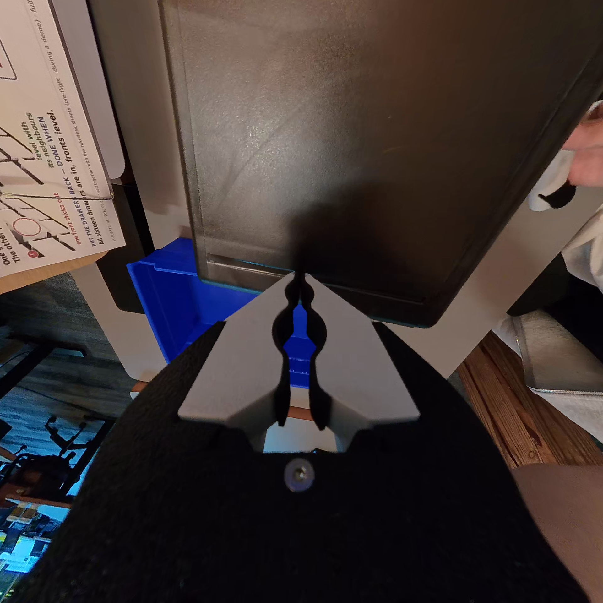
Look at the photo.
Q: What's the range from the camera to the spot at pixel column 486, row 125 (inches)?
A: 3.8
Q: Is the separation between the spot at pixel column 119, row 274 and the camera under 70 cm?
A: yes
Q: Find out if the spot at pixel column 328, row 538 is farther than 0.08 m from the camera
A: no
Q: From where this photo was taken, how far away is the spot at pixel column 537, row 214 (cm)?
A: 31.2
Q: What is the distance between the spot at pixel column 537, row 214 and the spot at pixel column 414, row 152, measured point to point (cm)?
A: 32.3
